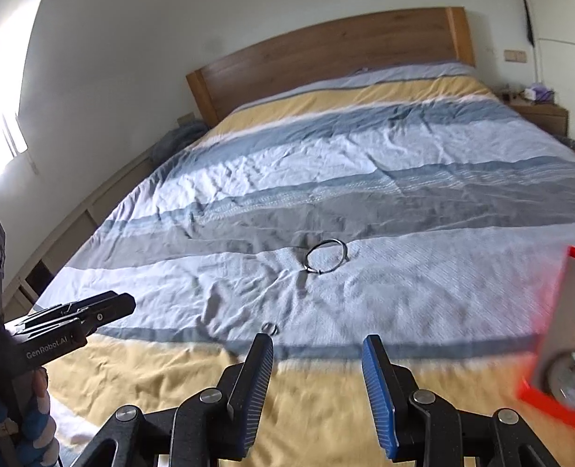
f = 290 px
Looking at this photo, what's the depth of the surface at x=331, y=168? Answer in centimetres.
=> 71.1 cm
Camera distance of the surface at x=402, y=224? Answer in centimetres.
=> 42.7 cm
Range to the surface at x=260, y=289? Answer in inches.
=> 16.8 in
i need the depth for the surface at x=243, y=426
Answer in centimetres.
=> 6.4 cm
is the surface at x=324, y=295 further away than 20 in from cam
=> Nope
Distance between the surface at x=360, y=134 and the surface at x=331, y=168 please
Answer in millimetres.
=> 258 mm
